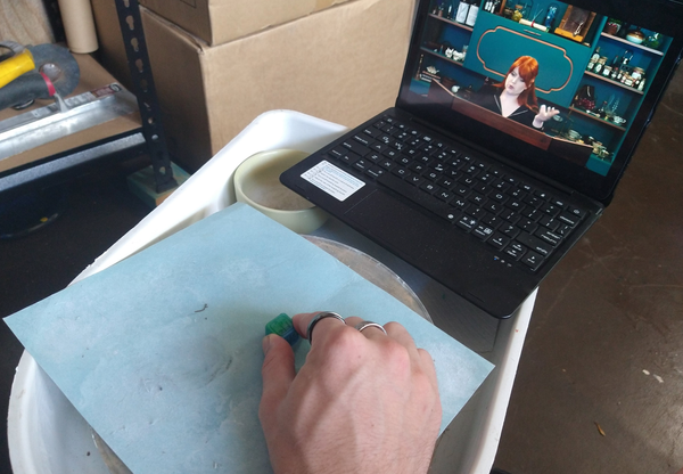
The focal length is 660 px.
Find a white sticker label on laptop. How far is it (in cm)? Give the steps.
Position in the image: (332, 180)
Opposite edges: (306, 171), (360, 188)
Size in the image = sqrt((360 - 306)^2 + (188 - 171)^2) = 57 px
Real size: about 5.2 cm
Distance from the camera = focal length * real size / size in the image = 660 * 5.2 / 57 = 60.2 cm
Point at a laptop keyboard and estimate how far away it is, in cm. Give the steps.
Position in the image: (462, 189)
Opposite edges: (351, 137), (565, 237)
Size in the image = sqrt((565 - 351)^2 + (237 - 137)^2) = 236 px
Real size: about 21.6 cm
Distance from the camera = focal length * real size / size in the image = 660 * 21.6 / 236 = 60.4 cm
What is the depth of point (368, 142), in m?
0.644
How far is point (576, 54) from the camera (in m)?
0.569
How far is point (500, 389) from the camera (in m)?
0.469
